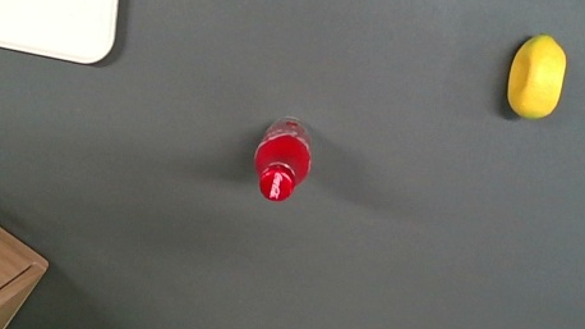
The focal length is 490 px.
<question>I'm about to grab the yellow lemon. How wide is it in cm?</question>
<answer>5.1 cm.</answer>
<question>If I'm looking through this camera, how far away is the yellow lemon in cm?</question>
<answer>49.7 cm.</answer>
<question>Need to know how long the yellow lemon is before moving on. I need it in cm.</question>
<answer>8.5 cm.</answer>
